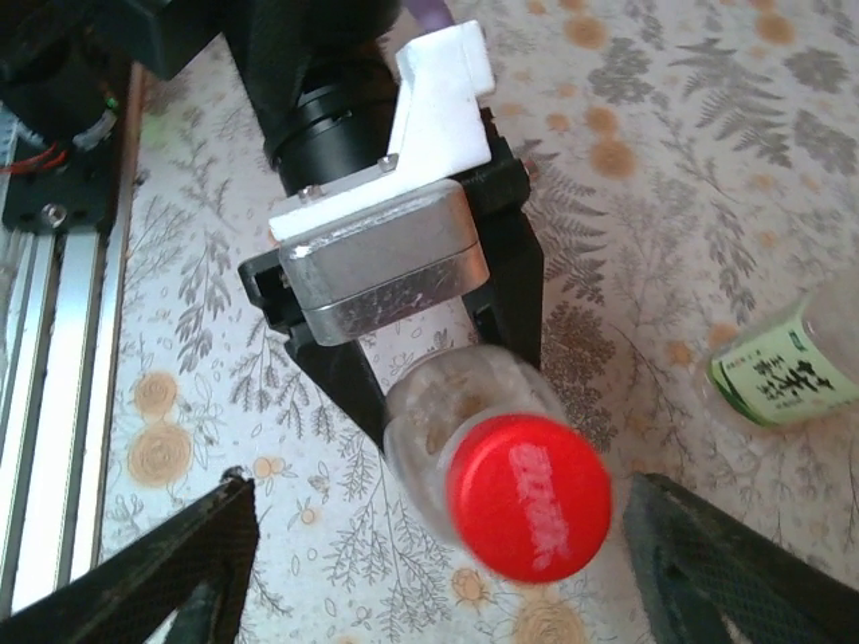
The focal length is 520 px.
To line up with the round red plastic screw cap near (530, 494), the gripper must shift right.
